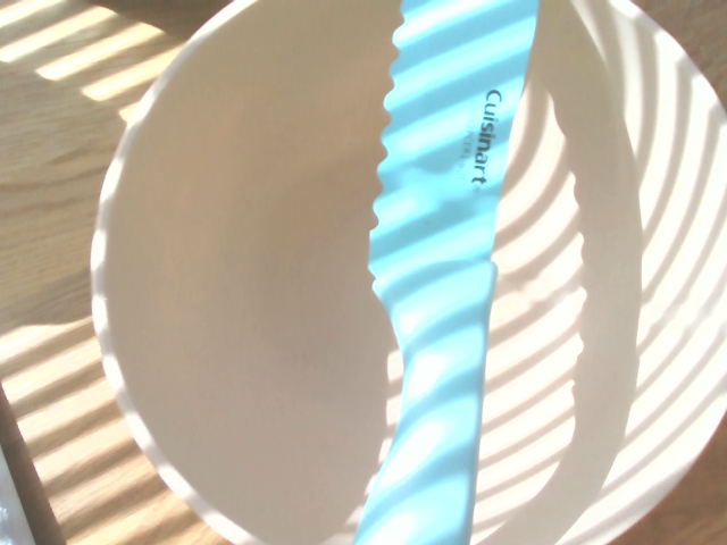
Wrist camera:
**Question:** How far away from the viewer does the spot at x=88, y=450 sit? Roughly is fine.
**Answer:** about 28 centimetres

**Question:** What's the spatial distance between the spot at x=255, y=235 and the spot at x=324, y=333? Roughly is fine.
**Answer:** about 5 centimetres

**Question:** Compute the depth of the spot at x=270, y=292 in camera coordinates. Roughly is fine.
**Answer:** about 28 centimetres

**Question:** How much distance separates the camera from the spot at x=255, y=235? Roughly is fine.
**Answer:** about 28 centimetres

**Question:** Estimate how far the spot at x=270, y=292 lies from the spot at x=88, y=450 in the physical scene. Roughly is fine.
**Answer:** about 10 centimetres

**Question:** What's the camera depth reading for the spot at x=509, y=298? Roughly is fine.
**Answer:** about 28 centimetres

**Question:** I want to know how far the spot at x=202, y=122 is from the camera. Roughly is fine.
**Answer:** about 25 centimetres

